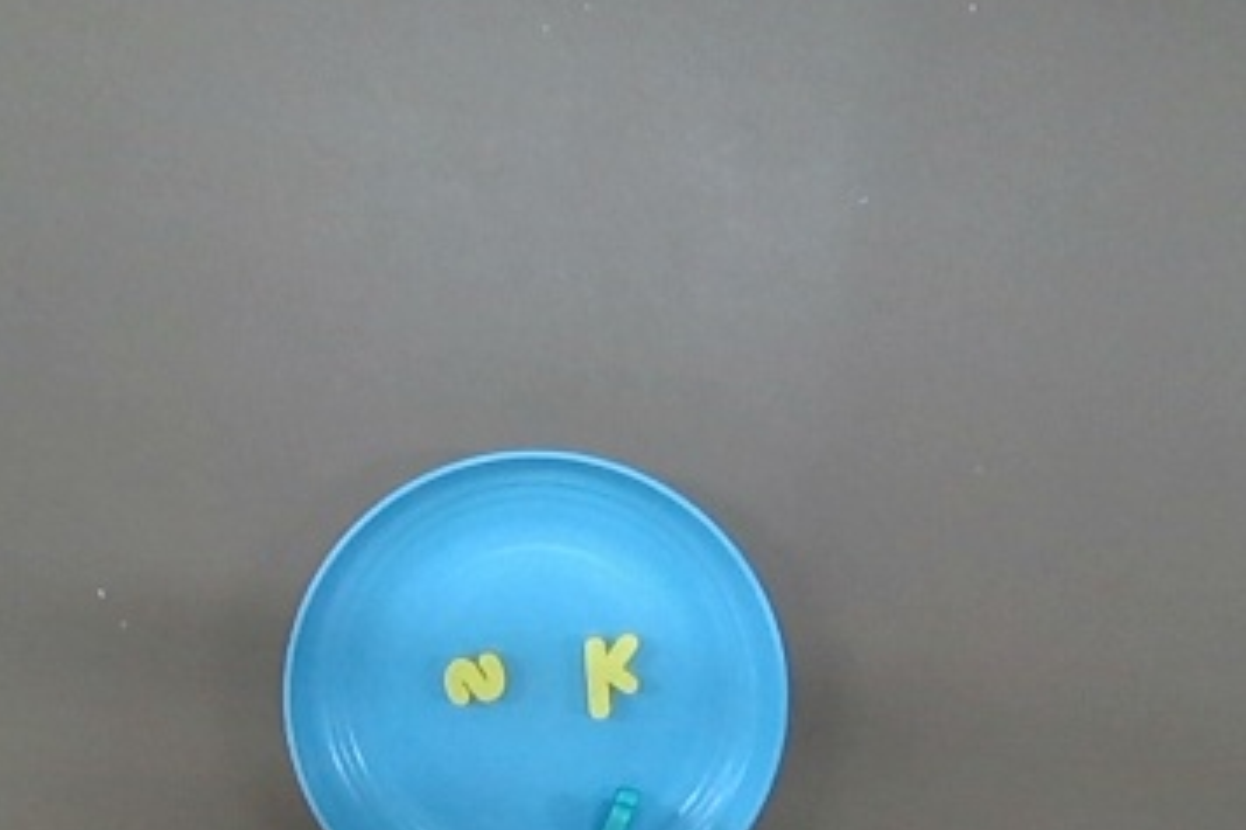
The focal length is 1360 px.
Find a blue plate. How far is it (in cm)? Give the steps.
Position in the image: (537, 789)
Edge pixels: (285, 696), (785, 696)
Apparent size = 785 − 285 = 500 px
Physical size ≈ 19.8 cm
Distance from the camera = focal length × physical size / apparent size = 1360 × 19.8 / 500 = 53.9 cm
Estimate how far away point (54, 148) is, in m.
0.541
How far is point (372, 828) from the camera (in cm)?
55.0
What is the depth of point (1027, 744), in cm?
55.7
